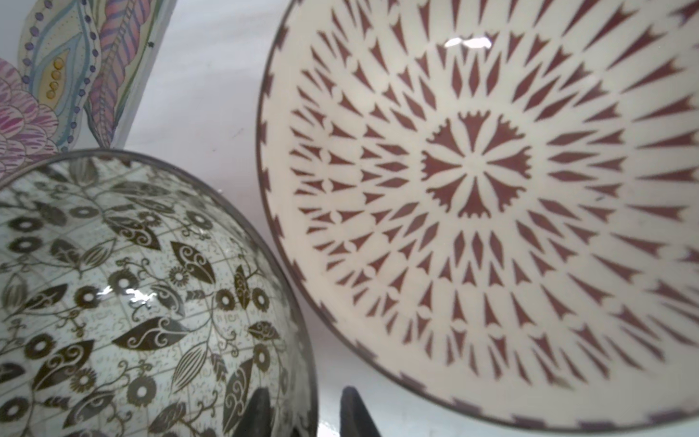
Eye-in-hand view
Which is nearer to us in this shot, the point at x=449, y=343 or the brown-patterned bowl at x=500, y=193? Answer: point at x=449, y=343
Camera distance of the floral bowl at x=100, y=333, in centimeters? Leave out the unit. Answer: 10.9
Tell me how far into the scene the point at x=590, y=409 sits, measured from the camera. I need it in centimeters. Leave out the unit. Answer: 6.8
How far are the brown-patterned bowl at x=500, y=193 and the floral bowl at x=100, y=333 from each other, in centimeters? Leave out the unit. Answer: 14.9
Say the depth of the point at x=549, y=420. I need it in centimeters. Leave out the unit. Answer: 6.7
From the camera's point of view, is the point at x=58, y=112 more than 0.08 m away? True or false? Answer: true
